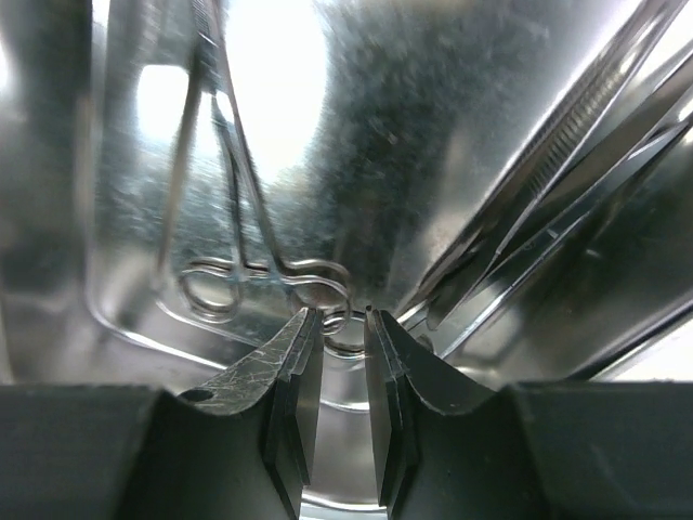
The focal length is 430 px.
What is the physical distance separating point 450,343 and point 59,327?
0.151m

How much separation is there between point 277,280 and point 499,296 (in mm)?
80

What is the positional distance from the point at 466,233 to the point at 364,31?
67 mm

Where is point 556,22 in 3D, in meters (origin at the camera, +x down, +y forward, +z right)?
(-0.054, 0.096, 0.048)

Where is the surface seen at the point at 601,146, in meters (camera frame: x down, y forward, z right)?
(-0.030, 0.112, 0.068)

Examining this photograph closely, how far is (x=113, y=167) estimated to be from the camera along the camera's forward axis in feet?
0.434

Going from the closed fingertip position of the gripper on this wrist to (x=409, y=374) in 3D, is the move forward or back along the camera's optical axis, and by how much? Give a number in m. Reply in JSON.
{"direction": "back", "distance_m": 0.064}

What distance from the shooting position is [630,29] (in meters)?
0.095

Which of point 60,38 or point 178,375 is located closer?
point 60,38

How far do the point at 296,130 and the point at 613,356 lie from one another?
0.345 feet

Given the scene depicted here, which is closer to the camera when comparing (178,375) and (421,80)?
(421,80)

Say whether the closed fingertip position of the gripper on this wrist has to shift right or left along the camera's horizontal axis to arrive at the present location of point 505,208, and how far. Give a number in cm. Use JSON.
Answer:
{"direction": "right", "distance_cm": 5.1}

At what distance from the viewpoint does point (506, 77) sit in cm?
10.4

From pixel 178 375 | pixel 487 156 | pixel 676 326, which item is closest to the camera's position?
pixel 676 326

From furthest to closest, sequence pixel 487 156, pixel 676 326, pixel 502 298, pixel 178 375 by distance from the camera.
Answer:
1. pixel 178 375
2. pixel 502 298
3. pixel 487 156
4. pixel 676 326

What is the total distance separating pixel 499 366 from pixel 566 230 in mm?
68

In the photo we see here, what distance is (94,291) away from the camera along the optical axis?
0.170 meters

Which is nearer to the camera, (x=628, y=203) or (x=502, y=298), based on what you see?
(x=628, y=203)

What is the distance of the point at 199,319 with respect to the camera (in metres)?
0.176

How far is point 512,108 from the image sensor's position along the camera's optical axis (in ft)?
0.357

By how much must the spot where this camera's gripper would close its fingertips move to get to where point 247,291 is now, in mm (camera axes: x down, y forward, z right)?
(-6, 13, -34)

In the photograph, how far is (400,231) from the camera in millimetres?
137

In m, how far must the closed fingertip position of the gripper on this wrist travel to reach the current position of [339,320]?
0.019

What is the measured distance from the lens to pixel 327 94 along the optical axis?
0.111 m

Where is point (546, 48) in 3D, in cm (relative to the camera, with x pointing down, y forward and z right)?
(-4.9, 9.9, 4.7)

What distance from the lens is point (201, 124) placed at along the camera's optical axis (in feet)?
0.393
